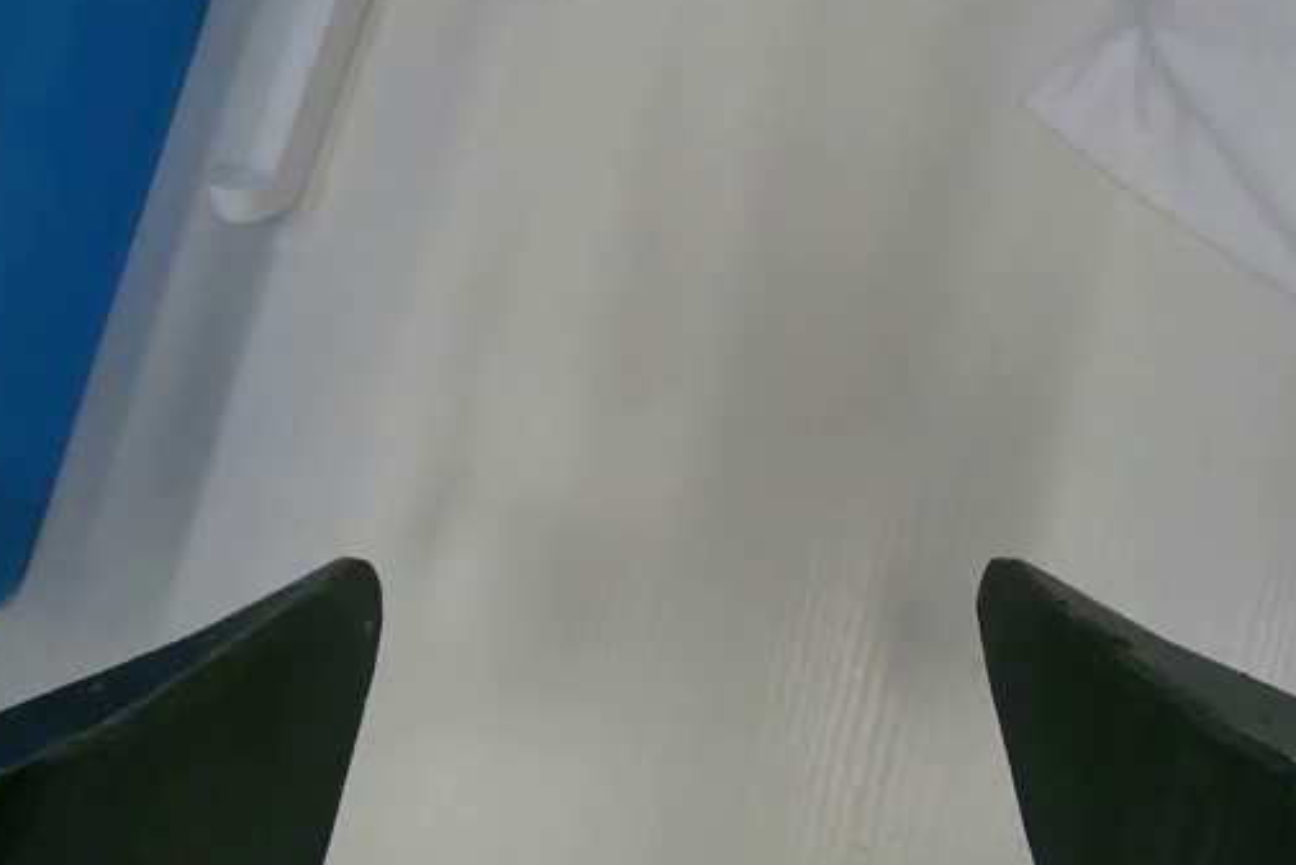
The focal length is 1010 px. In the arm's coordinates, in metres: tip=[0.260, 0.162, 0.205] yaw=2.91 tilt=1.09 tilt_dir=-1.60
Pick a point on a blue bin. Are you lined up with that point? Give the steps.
Blue bin: pixel (44, 26)
Where the gripper would land if lowered vertically: (893, 609)
Gap right in the picture ~ -0.314 m
Gap up in the picture ~ 0.225 m
Picture right, in the arm's axes = (cos(yaw), sin(yaw)) = (cos(2.91), sin(2.91)) = (-0.973, 0.230)
Picture up, in the arm's axes = (-sin(yaw), cos(yaw)) = (-0.230, -0.973)
Move = gap right * picture right + gap up * picture up = -0.314 * (-0.973, 0.230) + 0.225 * (-0.230, -0.973) = (0.254, -0.291) m
New position = tip + move = (0.260, 0.162) + (0.254, -0.291) = (0.514, -0.129) m
Distance to move = sqrt(0.254**2 + (-0.291)**2) = 0.386 m
Lined up (within 0.02 m)? 0.386 >= 0.02, so no
